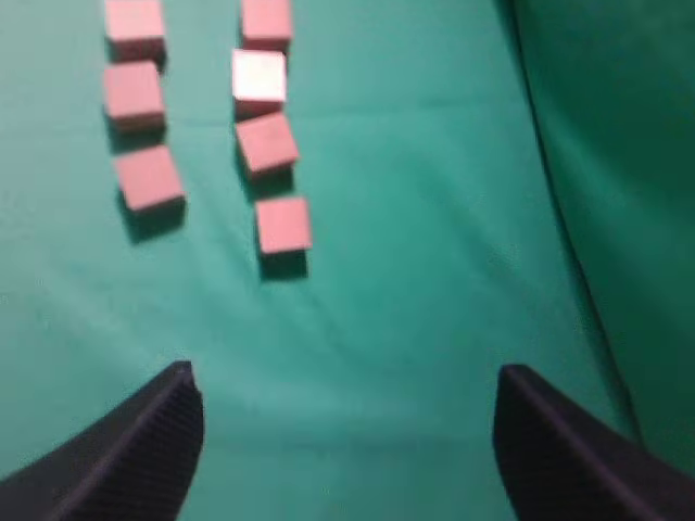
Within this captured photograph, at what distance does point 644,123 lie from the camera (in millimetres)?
317

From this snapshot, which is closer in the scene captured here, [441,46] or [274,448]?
[274,448]

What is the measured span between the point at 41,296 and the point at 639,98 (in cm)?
36.6

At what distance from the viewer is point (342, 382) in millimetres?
337

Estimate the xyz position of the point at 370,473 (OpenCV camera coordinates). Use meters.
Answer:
(0.013, 0.145, 0.333)

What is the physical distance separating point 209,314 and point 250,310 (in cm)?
2.5

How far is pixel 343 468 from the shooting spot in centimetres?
33.0

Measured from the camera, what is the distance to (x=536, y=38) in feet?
1.277

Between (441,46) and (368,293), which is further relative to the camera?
(441,46)

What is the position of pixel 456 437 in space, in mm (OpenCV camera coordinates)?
(69, 128, 348)

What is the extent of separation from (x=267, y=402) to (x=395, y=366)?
0.276 feet

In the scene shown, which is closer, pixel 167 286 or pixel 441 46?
pixel 167 286

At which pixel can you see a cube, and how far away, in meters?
(150,177), 0.301 meters

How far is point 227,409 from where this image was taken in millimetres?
319

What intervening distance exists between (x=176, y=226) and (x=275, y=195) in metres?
0.064

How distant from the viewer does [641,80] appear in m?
0.314

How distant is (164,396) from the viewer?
101mm

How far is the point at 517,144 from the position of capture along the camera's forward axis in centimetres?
38.7
